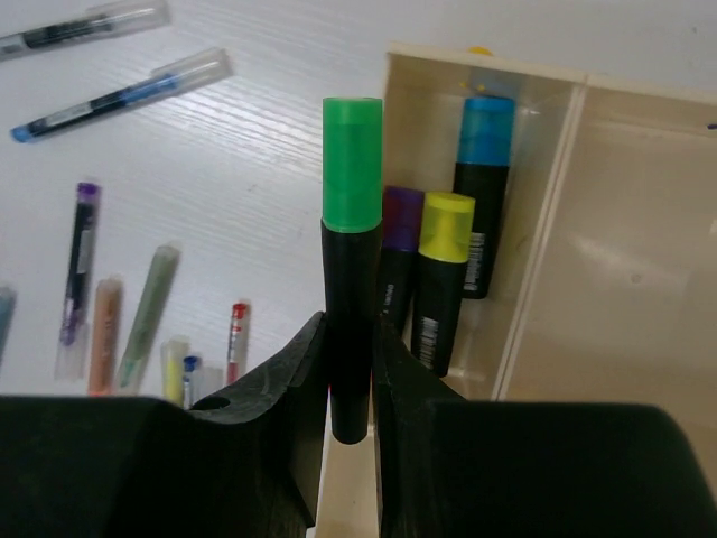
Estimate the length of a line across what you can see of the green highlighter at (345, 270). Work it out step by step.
Actual span ≈ 1.4 cm
Edges: (323, 270), (376, 271)
Span in pixels = √((376 − 323)² + (271 − 270)²) = 53 px
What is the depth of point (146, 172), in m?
0.265
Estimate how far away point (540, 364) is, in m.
0.260
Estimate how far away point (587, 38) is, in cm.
22.0
